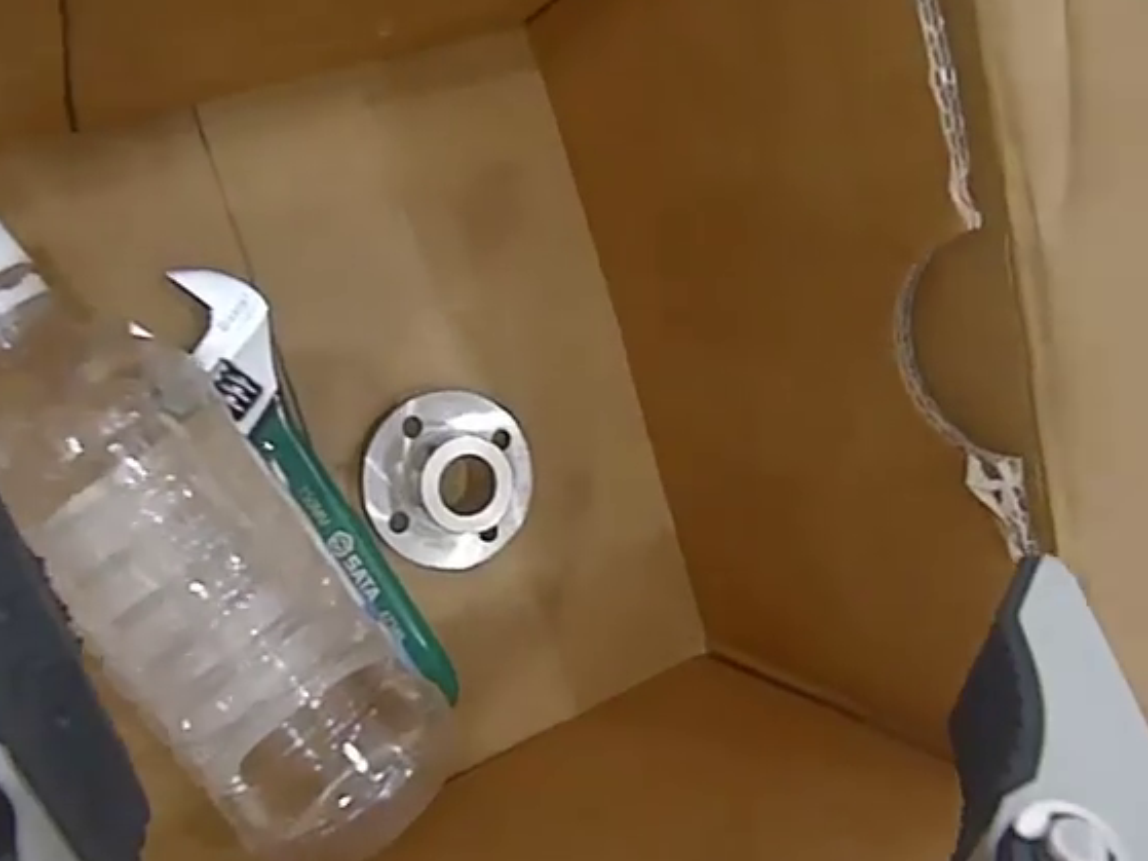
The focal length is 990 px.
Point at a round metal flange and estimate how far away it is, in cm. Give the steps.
Pixel: (446, 473)
Edge pixels: (447, 391), (447, 570)
Span in the image = 570 - 391 = 179 px
Physical span ≈ 5.3 cm
Depth = focal length · physical span / span in the image = 990 · 5.3 / 179 = 29.3 cm
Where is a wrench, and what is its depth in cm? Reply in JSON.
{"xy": [237, 352], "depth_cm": 26.8}
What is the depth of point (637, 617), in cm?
33.3
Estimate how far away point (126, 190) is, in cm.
25.8
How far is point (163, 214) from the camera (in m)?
0.262
